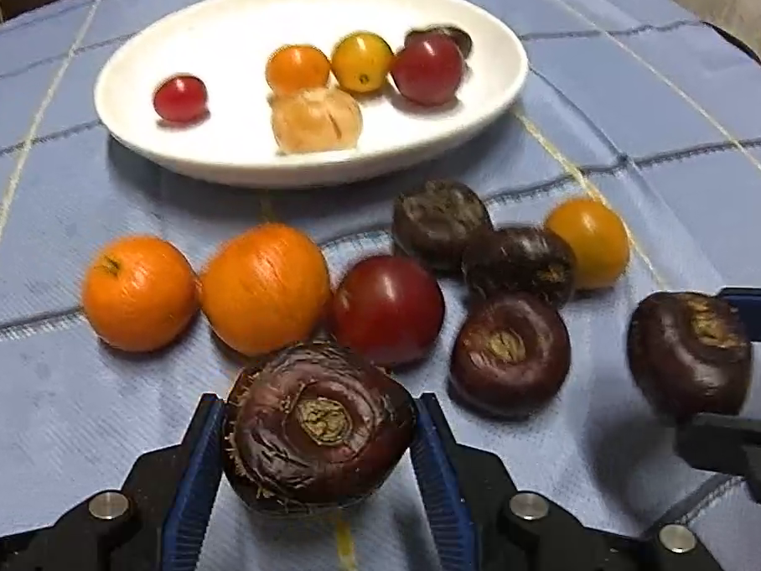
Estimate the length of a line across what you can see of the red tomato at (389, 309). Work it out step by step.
True size ≈ 3.7 cm
Endpoints: (341, 279), (437, 338)
Apparent size = √((437 − 341)² + (338 − 279)²) = 113 px
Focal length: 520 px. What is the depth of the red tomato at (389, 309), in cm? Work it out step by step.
Distance = focal length × true size ÷ apparent size = 520 × 3.7 ÷ 113 = 17.0 cm
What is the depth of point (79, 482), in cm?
15.9
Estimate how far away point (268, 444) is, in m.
0.102
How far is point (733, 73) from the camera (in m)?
0.300
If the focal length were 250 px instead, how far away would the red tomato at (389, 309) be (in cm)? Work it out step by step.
Distance = focal length × true size ÷ apparent size = 250 × 3.7 ÷ 113 = 8.2 cm
